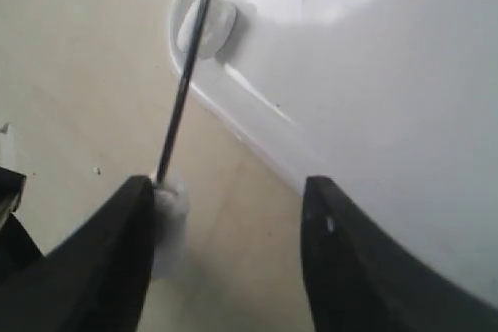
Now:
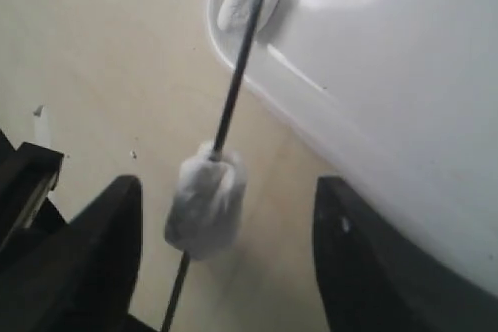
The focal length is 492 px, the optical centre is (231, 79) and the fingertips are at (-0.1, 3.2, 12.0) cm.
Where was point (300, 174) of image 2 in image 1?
[257, 192]
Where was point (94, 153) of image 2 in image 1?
[60, 170]
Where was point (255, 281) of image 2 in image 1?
[214, 298]
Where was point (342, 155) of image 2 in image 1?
[295, 173]
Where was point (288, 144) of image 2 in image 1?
[246, 163]
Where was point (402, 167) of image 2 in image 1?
[350, 184]
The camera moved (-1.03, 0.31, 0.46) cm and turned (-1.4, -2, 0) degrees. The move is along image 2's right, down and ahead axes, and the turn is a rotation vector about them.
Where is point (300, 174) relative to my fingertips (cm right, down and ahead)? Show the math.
In image 1: (257, 192)
Lens distortion: small
With the camera's turn undone = (257, 192) rotated by (1.4, 2, 0) degrees = (274, 180)
Parallax in x = 274 - 300 = -26 px
Pixels from centre = 274 - 231 = 43 px
Depth = (focal length * move right - pixels from centre * move ahead) / parallax = (492 * (-1.03) - 43 * 0.46) / (-26) = (-506.76 - 19.78) / (-26) = -526.54 / (-26) = 20.3 cm
Right of the camera = (x - centre x) * depth / focal length = (300 - 231) * 20.3 / 492 = 2.8 cm
Down from the camera = (y - centre y) * depth / focal length = (174 - 79) * 20.3 / 492 = 3.9 cm
Offset = (right, down, depth) - fingertips = (2.8, 3.9, 20.3) - (-0.1, 3.2, 12.0) = (2.9, 0.7, 8.3) cm
Is that point where the fingertips would close? no
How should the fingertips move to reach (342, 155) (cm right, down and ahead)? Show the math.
In image 1: (295, 173)
Lens distortion: small
With the camera's turn undone = (295, 173) rotated by (1.4, 2, 0) degrees = (312, 161)
Parallax in x = 312 - 342 = -30 px
Pixels from centre = 312 - 231 = 81 px
Depth = (focal length * move right - pixels from centre * move ahead) / parallax = (492 * (-1.03) - 81 * 0.46) / (-30) = (-506.76 - 37.26) / (-30) = -544.02 / (-30) = 18.1 cm
Right of the camera = (x - centre x) * depth / focal length = (342 - 231) * 18.1 / 492 = 4.1 cm
Down from the camera = (y - centre y) * depth / focal length = (155 - 79) * 18.1 / 492 = 2.8 cm
Offset = (right, down, depth) - fingertips = (4.1, 2.8, 18.1) - (-0.1, 3.2, 12.0) = (4.2, -0.4, 6.1) cm
Is that point where the fingertips would close? no
